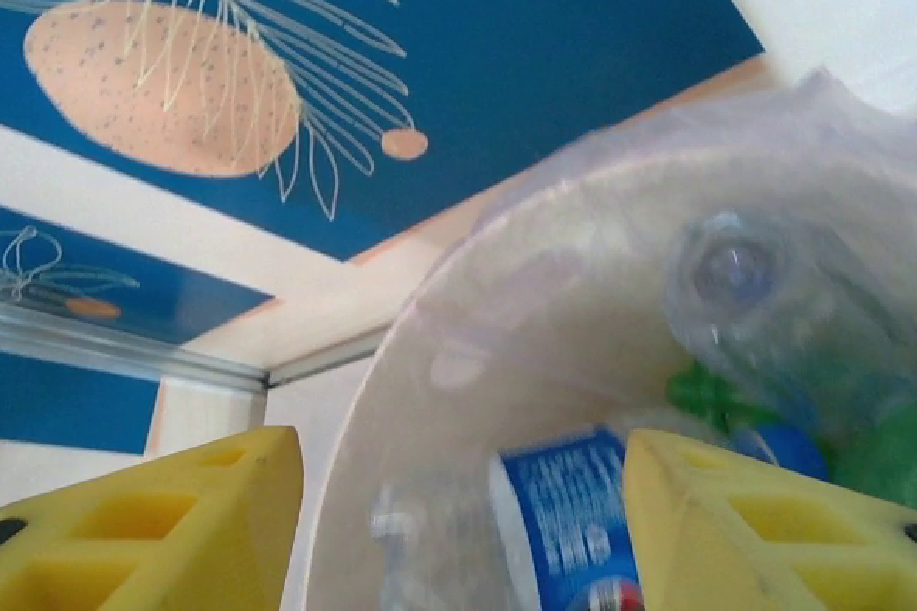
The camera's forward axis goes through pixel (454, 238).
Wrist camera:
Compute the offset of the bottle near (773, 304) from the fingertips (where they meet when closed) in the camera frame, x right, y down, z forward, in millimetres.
(90, -15, 79)
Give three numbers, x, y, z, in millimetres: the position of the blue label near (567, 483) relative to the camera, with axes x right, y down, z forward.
(36, 79, 196)
